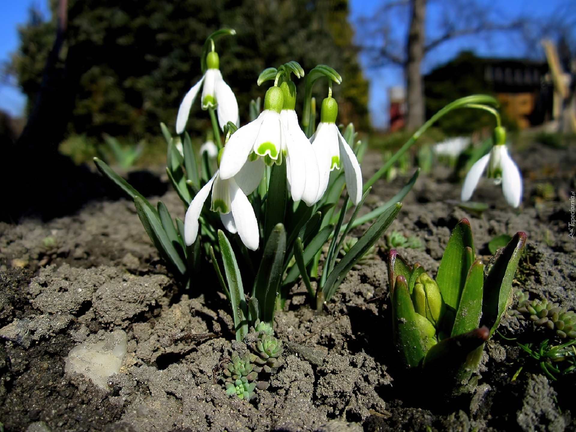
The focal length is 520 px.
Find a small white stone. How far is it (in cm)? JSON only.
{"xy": [98, 358], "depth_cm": 20.4}
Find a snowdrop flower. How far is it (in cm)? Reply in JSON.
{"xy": [298, 152], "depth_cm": 16.8}
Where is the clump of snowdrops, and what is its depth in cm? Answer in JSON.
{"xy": [273, 193], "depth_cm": 19.2}
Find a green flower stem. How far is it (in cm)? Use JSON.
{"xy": [430, 123], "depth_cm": 24.7}
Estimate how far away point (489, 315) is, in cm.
19.0
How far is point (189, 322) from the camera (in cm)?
22.5
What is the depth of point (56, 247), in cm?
28.1
